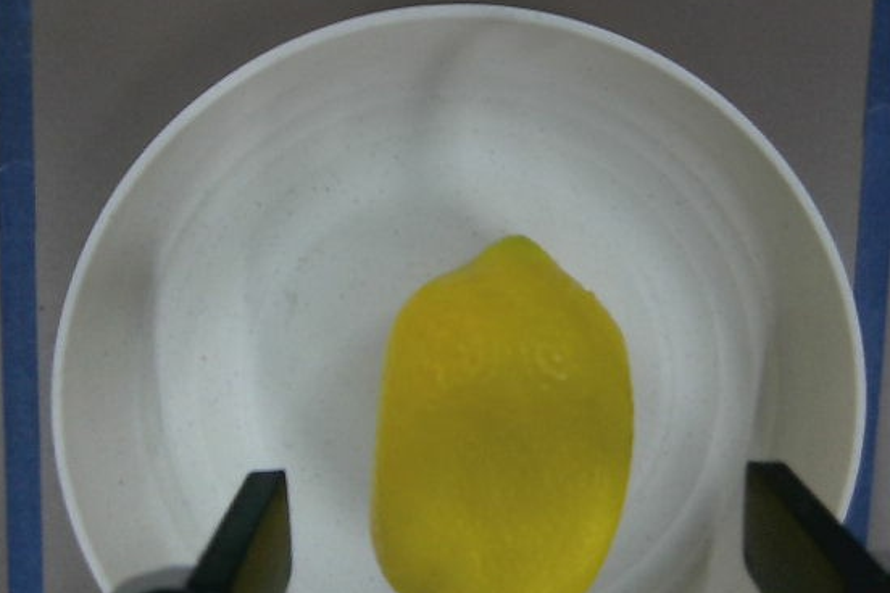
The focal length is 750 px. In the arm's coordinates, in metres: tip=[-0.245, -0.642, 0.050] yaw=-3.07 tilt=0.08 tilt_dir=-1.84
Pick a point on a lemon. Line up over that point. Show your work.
Lemon: pixel (505, 421)
Spot straight below the gripper: (511, 482)
Offset right in the image ≈ -0.002 m
Offset up in the image ≈ 0.017 m
Image right, in the arm's axes = (cos(yaw), sin(yaw)) = (cos(-3.07), sin(-3.07)) = (-0.997, -0.072)
Image up, in the arm's axes = (-sin(yaw), cos(yaw)) = (0.072, -0.997)
Move = offset right * image right + offset up * image up = -0.002 * (-0.997, -0.072) + 0.017 * (0.072, -0.997) = (0.003, -0.017) m
New position = tip + move = (-0.245, -0.642) + (0.003, -0.017) = (-0.242, -0.659) m
Length of the move = sqrt(0.003^2 + (-0.017)^2) = 0.017 m
Already lined up (within 0.02 m)? 0.017 < 0.02, so yes
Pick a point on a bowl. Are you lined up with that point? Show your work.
Bowl: pixel (358, 160)
Spot straight below the gripper: (511, 482)
Offset right in the image ≈ -0.034 m
Offset up in the image ≈ 0.071 m
Image right, in the arm's axes = (cos(yaw), sin(yaw)) = (cos(-3.07), sin(-3.07)) = (-0.997, -0.072)
Image up, in the arm's axes = (-sin(yaw), cos(yaw)) = (0.072, -0.997)
Move = offset right * image right + offset up * image up = -0.034 * (-0.997, -0.072) + 0.071 * (0.072, -0.997) = (0.039, -0.068) m
New position = tip + move = (-0.245, -0.642) + (0.039, -0.068) = (-0.206, -0.710) m
Length of the move = sqrt(0.039^2 + (-0.068)^2) = 0.078 m
Lined up (within 0.02 m)? 0.078 >= 0.02, so no
